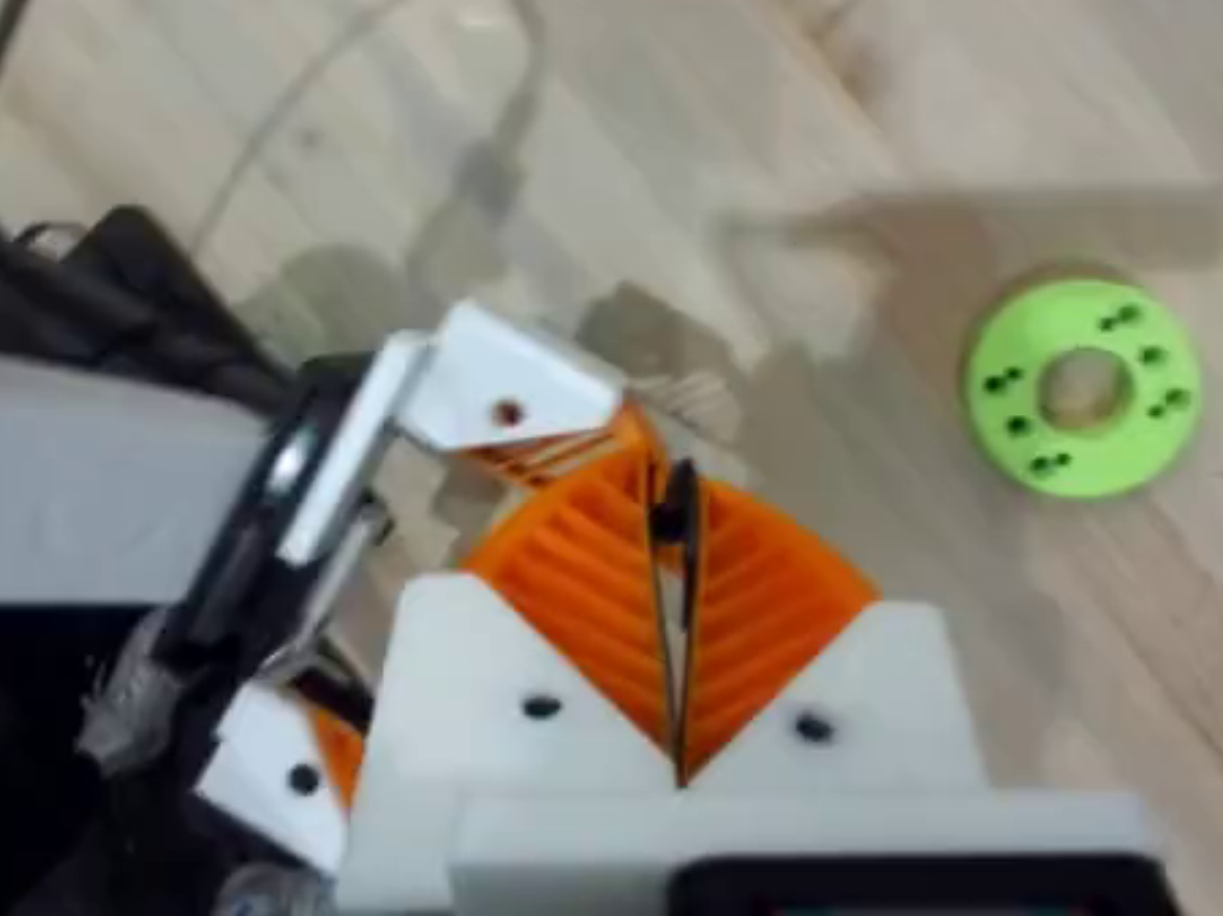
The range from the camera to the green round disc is 0.40 meters.
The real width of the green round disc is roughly 0.09 meters.
